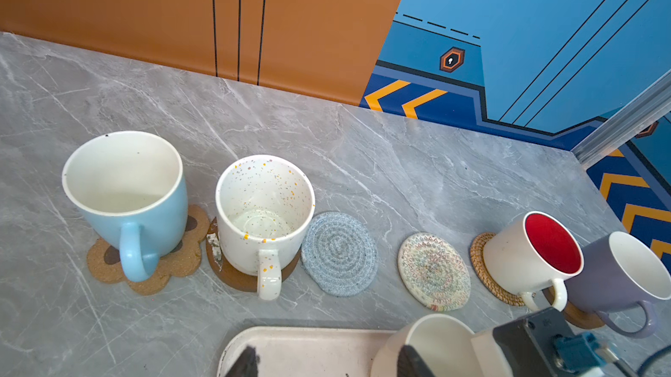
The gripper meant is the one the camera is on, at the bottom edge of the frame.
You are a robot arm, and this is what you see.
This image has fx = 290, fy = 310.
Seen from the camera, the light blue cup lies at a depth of 28 cm.
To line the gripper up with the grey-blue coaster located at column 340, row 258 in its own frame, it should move 2 cm right and 14 cm down.
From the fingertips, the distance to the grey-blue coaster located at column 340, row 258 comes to 27 cm.
